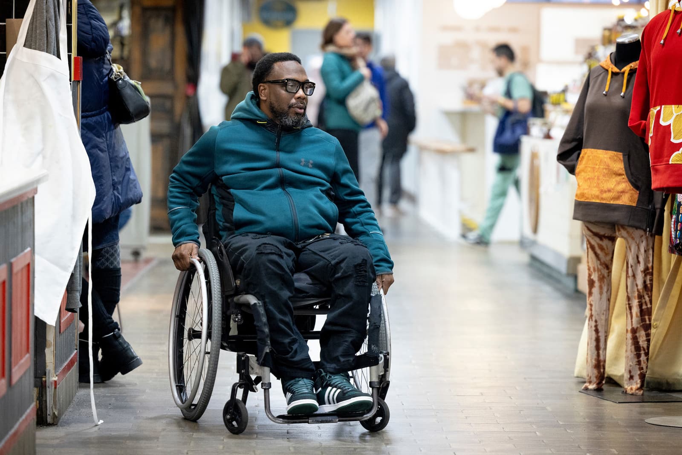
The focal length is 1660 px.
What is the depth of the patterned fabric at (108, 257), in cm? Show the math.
Edge pixels: (92, 255), (120, 255)
Real size ~ 11.0 cm
Apparent size = 120 - 92 = 28 px
Distance = focal length * real size / apparent size = 1660 * 11.0 / 28 = 652.1 cm
